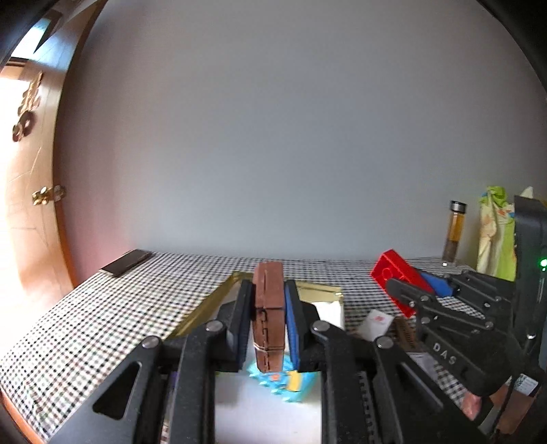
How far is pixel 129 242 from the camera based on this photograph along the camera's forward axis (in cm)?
58.0

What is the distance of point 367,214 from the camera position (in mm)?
522

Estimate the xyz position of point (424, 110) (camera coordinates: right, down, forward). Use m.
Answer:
(0.479, -0.377, 0.418)

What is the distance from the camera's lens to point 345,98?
436 mm

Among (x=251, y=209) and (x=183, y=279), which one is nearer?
(x=183, y=279)

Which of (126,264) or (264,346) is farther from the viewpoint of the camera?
(126,264)

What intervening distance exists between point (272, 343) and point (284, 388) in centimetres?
10.9

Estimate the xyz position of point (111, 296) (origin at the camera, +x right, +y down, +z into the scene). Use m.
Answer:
(-0.311, 0.127, 0.319)

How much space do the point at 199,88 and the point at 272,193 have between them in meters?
0.361

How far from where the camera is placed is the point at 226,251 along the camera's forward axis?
0.570 meters

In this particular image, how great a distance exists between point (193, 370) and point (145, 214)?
0.615m

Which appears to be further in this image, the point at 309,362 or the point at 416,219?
the point at 416,219

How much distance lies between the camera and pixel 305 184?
20.08 inches

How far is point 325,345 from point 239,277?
1.028ft

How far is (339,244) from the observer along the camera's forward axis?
54.8cm

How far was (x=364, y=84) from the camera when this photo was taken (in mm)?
418

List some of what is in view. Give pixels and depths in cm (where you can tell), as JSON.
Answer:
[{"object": "green cloth", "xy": [492, 239]}, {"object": "flat brown hinged case", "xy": [268, 317], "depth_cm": 9.9}, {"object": "dark phone", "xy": [126, 262], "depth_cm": 44.9}, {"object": "brown comb", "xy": [404, 334], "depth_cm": 24.2}, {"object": "white card box", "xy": [375, 323], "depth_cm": 26.3}, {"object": "gold tin tray", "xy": [208, 307], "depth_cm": 28.6}]

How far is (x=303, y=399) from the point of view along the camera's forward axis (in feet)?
0.564
